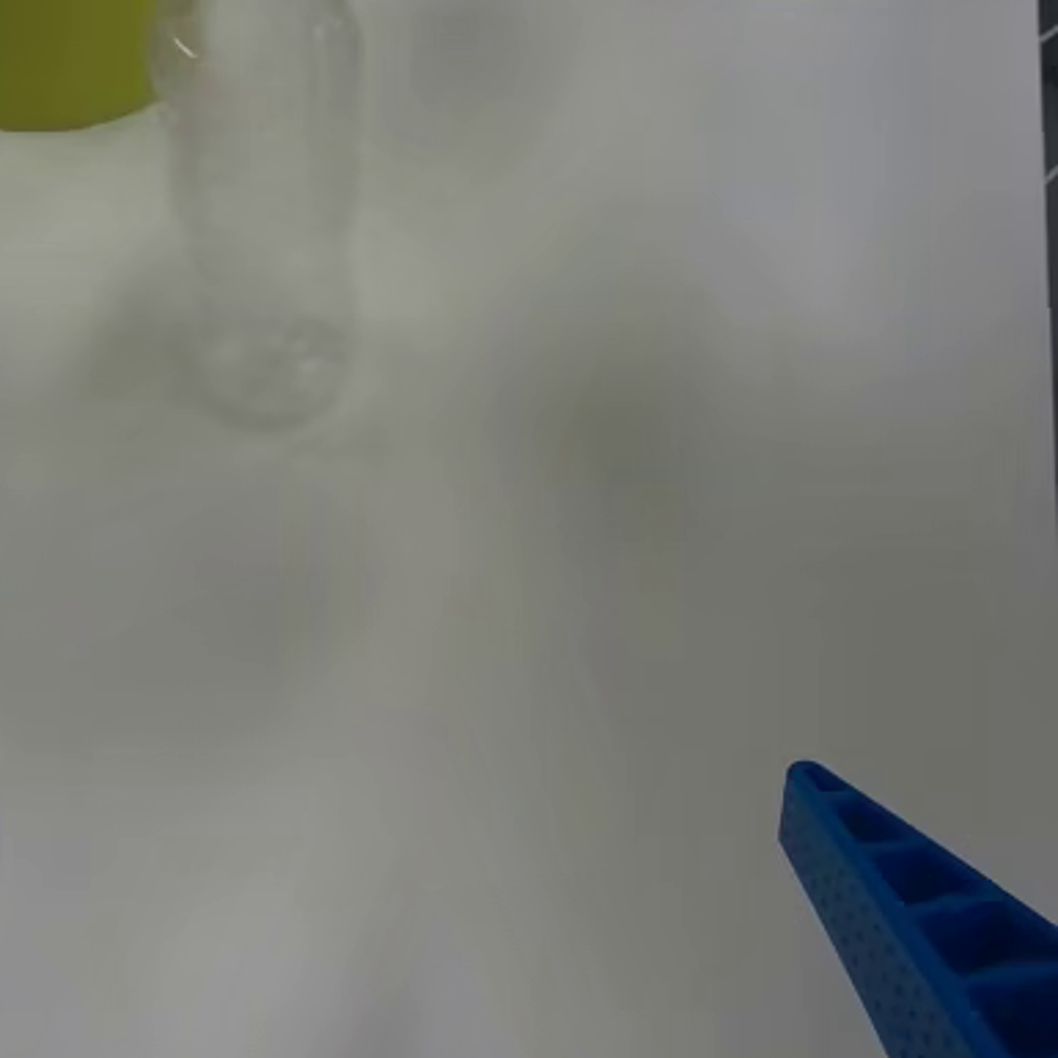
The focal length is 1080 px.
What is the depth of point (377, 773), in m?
0.35
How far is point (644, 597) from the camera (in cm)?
39.7
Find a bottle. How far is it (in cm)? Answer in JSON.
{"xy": [259, 83], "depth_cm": 31.3}
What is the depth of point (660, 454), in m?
0.43
